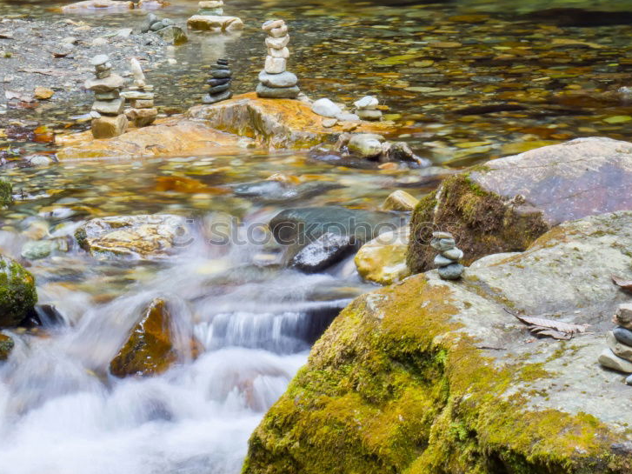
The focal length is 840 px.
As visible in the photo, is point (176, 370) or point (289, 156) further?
point (289, 156)

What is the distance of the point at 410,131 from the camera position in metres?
8.56

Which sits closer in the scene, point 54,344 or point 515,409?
point 515,409

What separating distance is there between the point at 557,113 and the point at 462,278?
21.9ft

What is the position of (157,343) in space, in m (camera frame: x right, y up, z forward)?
(-0.90, -0.60, 4.77)

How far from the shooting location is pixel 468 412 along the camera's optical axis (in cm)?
210

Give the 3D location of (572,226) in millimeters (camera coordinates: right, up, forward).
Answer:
(1004, 41, 3297)

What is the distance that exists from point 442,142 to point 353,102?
1.80 meters

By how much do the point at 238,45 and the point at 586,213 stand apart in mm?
10223

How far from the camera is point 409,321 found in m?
2.55

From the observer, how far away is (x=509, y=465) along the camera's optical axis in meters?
1.93

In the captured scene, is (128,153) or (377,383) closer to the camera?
(377,383)

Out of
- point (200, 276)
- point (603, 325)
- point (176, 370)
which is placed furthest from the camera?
point (200, 276)

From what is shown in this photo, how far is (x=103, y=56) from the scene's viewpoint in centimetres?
831

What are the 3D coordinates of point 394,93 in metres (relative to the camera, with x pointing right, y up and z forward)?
(0.94, 1.73, 10.15)

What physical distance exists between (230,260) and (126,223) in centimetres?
91

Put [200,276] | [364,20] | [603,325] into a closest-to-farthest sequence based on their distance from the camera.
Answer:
[603,325] → [200,276] → [364,20]

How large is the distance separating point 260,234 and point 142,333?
1.69 meters

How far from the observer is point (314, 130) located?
8.45 metres

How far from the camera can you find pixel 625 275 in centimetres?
280

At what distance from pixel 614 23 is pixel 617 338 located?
1394 cm

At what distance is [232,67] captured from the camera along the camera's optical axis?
12039 millimetres

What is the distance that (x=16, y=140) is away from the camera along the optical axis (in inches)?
345
